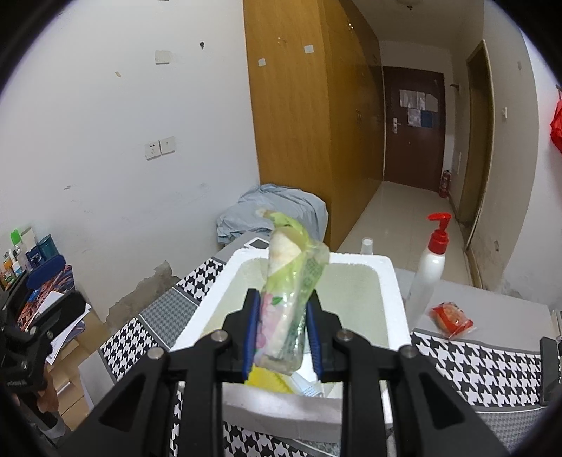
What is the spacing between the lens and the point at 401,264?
1531 mm

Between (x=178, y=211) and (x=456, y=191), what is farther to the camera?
(x=456, y=191)

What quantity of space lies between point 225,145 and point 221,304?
1.289m

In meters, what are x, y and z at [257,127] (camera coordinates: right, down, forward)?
(-0.169, -0.808, 1.403)

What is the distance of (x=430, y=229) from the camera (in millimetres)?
1919

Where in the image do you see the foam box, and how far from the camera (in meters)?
(385, 277), 0.189 meters

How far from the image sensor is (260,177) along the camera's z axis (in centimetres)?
162.4

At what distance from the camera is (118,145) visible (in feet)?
2.321

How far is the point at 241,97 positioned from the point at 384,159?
2823 millimetres

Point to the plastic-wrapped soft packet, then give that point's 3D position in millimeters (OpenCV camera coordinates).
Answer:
[286,299], at (2, 28, 97)

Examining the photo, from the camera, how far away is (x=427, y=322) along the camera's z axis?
0.293 meters

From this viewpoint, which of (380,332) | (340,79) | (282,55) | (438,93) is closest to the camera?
(380,332)

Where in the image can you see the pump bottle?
(430, 266)

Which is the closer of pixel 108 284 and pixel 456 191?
pixel 108 284

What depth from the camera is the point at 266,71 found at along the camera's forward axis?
1.123m

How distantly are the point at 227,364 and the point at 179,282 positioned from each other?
44.2 cm

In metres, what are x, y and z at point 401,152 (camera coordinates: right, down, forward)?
(1.974, -1.425, 2.945)

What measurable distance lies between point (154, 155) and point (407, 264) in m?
1.884

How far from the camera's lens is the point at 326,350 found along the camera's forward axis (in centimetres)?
7.3

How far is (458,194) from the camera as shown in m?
2.056

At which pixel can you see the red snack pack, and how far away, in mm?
(451, 320), 260 mm
